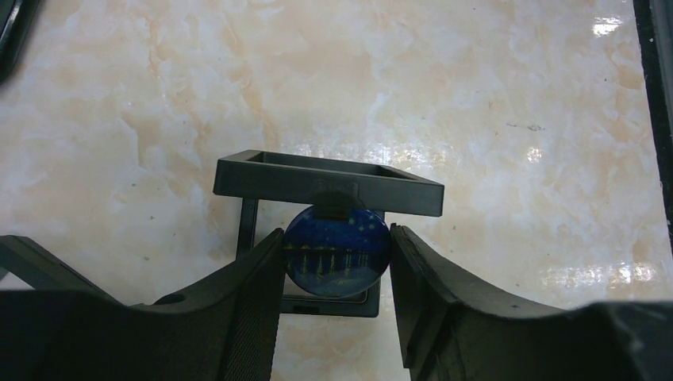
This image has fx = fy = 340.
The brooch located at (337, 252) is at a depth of 13.0 cm.
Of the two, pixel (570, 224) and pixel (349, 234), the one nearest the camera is pixel (349, 234).
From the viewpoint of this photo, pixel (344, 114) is 18.7 cm away.
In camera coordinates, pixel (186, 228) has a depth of 16.6 cm.
